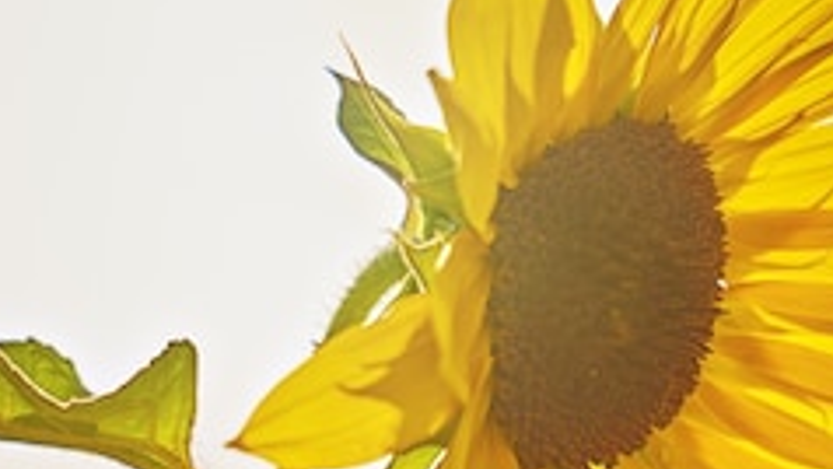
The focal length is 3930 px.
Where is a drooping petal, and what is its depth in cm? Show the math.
Pixel: (355, 397)
Opposite edges: (253, 453), (439, 351)
Span in the image = √((439 - 253)² + (453 - 351)²) = 212 px
Real span ≈ 2.5 cm
Distance = focal length × real span / span in the image = 3930 × 2.5 / 212 = 46.3 cm
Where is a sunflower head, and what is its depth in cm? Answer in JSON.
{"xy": [666, 334], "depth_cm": 52.2}
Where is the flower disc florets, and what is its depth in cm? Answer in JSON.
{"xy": [600, 295], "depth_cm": 51.5}
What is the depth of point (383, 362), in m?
0.461
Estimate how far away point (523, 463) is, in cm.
51.1
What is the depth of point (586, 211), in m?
0.518
